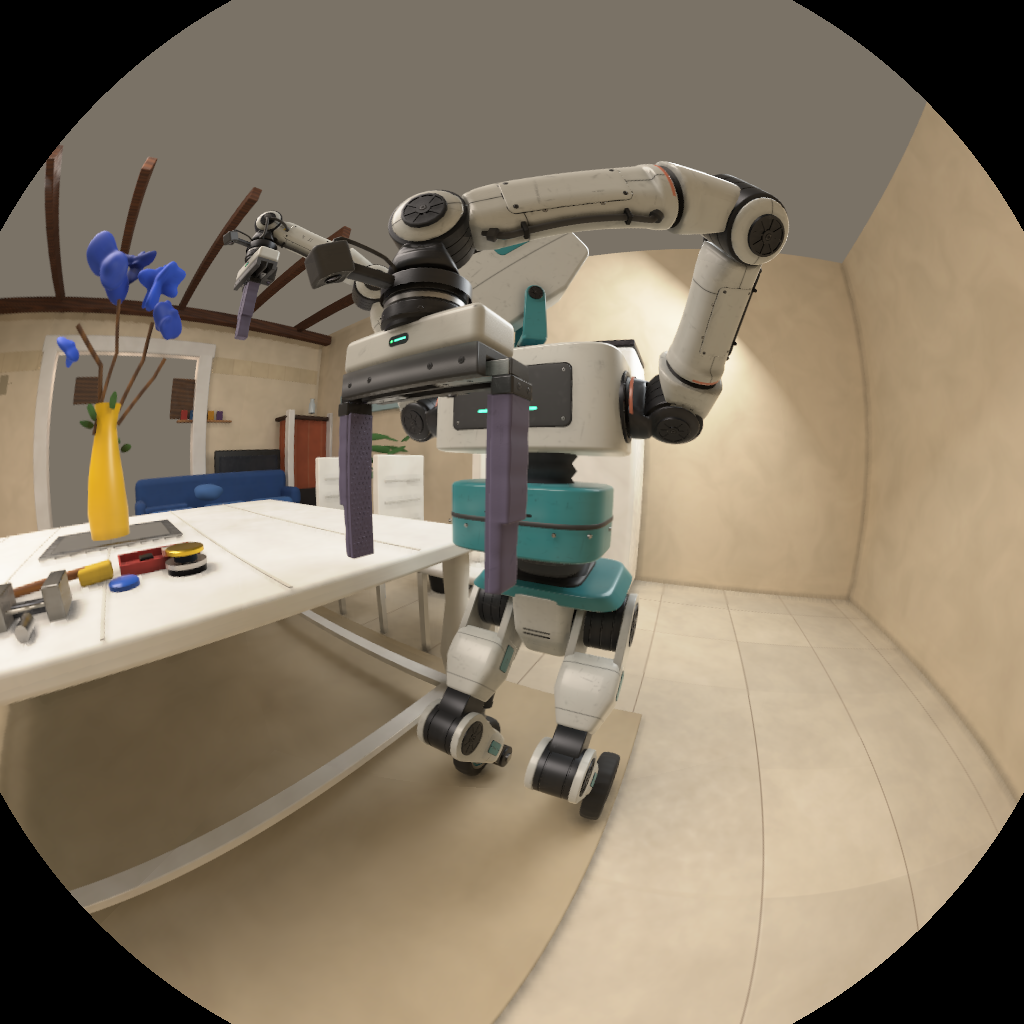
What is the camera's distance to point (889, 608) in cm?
132.4

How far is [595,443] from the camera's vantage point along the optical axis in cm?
47.1

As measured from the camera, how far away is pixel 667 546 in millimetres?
2718

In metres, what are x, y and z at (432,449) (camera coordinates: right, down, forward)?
(-0.863, -0.678, 3.714)

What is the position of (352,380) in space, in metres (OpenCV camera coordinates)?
(-0.121, -0.100, 0.235)

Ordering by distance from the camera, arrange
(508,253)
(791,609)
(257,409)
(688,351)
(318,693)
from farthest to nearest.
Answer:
(257,409) → (791,609) → (318,693) → (508,253) → (688,351)

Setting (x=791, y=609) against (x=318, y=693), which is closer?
(x=318, y=693)

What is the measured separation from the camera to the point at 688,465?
2.569 m

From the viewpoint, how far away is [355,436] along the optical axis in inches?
10.30

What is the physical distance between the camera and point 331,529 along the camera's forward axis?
1.033 meters

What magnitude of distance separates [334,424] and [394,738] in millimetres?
4681

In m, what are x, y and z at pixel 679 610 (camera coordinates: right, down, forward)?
(1.162, 0.683, 2.187)

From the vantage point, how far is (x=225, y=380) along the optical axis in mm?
3289

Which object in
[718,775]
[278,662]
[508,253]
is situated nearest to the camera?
[508,253]

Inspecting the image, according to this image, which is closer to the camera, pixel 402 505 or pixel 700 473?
pixel 402 505

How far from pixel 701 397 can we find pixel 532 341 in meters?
0.280

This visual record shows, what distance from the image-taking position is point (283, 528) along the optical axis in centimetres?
101.0

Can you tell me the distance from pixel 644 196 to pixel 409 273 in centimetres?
19.5

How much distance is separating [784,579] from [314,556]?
3.141m

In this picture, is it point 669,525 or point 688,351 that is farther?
point 669,525

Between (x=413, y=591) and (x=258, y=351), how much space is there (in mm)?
4110

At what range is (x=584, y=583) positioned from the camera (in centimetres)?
68.4

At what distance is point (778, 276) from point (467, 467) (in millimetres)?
3543
